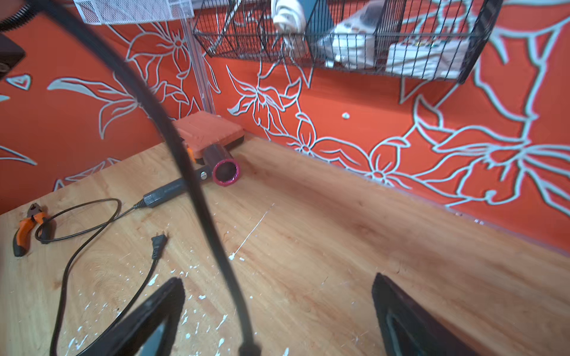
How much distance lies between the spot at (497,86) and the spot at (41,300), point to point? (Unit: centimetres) The distance is about 84.6 centimetres.
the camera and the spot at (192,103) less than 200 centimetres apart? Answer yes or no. yes
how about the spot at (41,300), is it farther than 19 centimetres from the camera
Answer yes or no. yes
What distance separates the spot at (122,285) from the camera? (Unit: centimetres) 35.3 centimetres from the camera.
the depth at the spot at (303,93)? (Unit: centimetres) That's 58.1 centimetres.
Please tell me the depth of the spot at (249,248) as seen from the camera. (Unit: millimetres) Looks like 396 millimetres.
